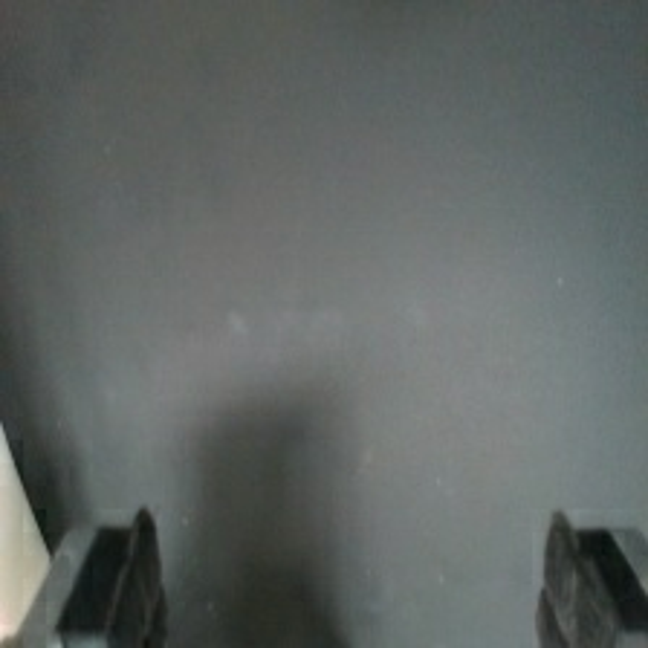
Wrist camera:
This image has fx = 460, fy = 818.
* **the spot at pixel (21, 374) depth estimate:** 177 mm.
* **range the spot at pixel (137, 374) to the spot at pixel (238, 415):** 39 mm.
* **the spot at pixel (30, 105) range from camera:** 149 mm.
